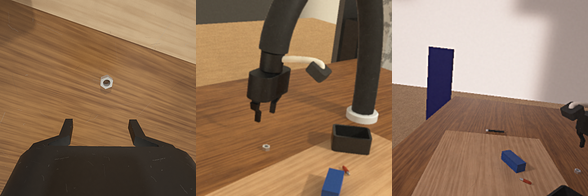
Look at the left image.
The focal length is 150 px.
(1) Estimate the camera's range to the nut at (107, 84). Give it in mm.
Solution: Estimated at 210 mm.
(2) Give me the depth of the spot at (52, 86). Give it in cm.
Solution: Somewhere near 21.1 cm.
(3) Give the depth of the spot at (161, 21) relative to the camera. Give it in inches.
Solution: Roughly 6.9 in from the viewpoint.
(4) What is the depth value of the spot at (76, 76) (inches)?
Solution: Maybe 8.1 in.
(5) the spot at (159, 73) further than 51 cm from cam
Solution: no
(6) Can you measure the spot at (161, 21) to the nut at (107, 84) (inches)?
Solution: About 3.9 in, straight-line.
